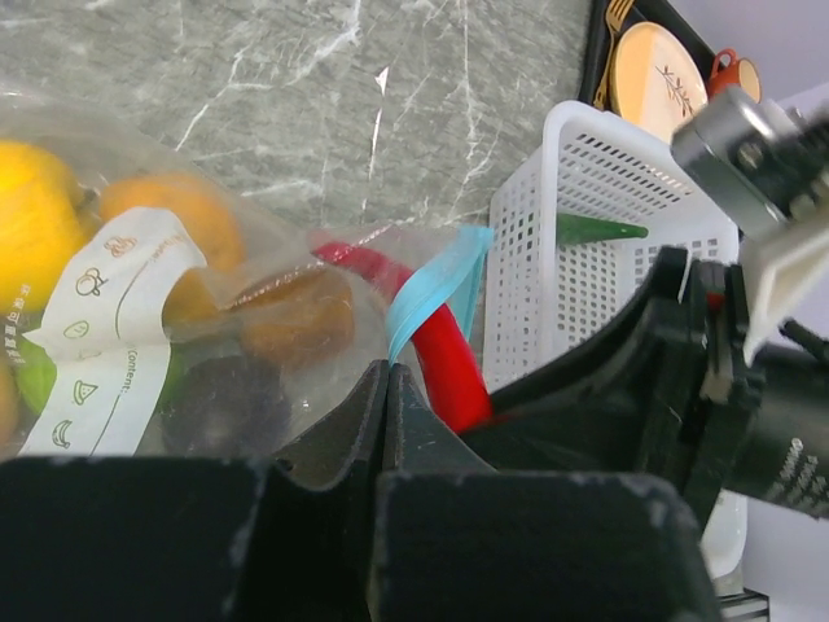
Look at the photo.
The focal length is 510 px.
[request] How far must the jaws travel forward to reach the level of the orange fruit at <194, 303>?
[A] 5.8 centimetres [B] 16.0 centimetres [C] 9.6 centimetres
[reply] C
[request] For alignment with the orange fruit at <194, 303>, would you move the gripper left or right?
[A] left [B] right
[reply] A
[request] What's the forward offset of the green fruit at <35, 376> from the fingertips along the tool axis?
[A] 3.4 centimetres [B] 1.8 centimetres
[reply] A
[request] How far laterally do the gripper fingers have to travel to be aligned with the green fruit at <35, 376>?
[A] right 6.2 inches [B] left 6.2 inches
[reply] B
